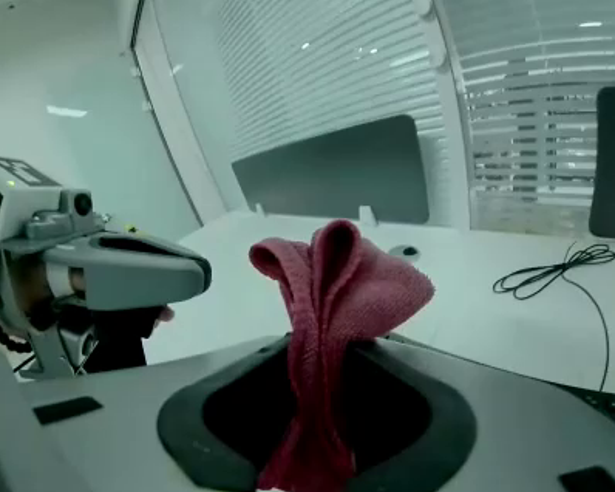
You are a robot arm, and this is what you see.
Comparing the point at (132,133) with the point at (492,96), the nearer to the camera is the point at (492,96).
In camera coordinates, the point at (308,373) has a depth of 9.2 cm.
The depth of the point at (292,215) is 83.1 cm.
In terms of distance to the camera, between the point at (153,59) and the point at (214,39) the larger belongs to the point at (153,59).
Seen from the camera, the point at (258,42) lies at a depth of 54.8 cm.
